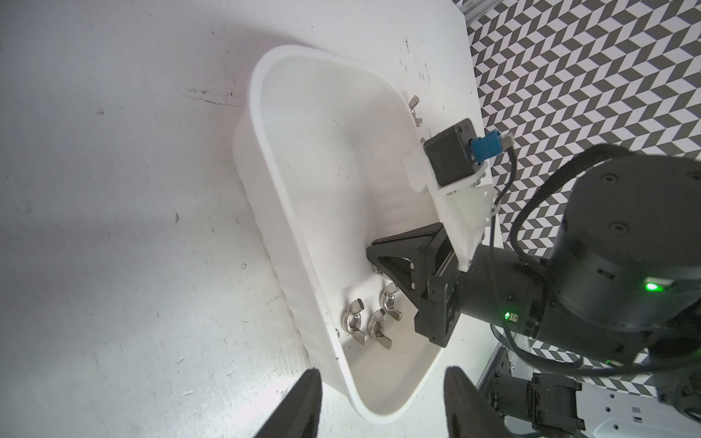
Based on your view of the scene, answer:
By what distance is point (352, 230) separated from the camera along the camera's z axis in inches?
9.80

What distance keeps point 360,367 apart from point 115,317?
0.177 meters

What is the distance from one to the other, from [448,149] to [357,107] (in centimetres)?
11.9

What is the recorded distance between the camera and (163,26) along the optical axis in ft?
0.500

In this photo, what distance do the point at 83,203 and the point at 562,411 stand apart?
0.541m

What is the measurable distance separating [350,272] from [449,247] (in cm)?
9.6

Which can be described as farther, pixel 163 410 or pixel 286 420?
pixel 163 410

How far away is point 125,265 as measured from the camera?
130 mm

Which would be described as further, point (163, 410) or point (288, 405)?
point (163, 410)

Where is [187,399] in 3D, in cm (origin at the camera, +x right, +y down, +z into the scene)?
(-10.6, 9.2, 14.3)

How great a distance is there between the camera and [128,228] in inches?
5.21

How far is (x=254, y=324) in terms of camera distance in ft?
0.570

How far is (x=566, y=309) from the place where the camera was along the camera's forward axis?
151 mm

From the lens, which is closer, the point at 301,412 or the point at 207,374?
the point at 301,412

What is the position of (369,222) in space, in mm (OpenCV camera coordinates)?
(2, -9, 266)

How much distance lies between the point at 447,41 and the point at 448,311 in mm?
518

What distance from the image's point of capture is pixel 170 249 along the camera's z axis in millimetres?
144

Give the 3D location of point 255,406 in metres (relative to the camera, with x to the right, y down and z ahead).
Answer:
(-0.078, 0.113, 0.169)

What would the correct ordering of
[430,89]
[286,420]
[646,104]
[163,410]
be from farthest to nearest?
1. [646,104]
2. [430,89]
3. [163,410]
4. [286,420]

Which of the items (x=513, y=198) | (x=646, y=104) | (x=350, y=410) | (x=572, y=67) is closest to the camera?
(x=350, y=410)

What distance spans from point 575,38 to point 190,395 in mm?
806

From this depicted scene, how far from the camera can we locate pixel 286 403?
0.071 metres

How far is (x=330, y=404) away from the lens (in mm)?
211
